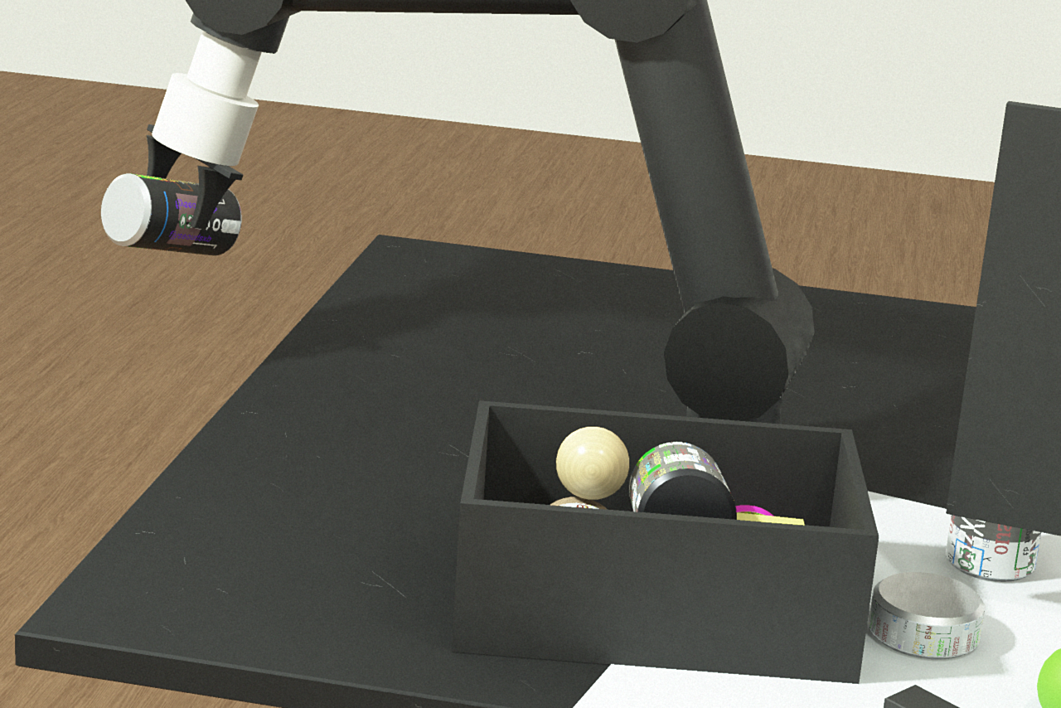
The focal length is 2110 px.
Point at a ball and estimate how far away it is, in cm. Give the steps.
Pixel: (593, 463)
Endpoints: (556, 463), (628, 463)
Size in the image = 628 - 556 = 72 px
True size: about 5.5 cm
Depth = focal length * true size / size in the image = 2110 * 5.5 / 72 = 161.2 cm
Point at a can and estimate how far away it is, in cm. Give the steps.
Pixel: (926, 615)
Endpoints: (870, 606), (981, 624)
Size in the image = sqrt((981 - 870)^2 + (624 - 606)^2) = 112 px
True size: about 8.4 cm
Depth = focal length * true size / size in the image = 2110 * 8.4 / 112 = 158.2 cm
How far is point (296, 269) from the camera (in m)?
4.866
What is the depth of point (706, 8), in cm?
174.6
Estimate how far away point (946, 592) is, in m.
1.621
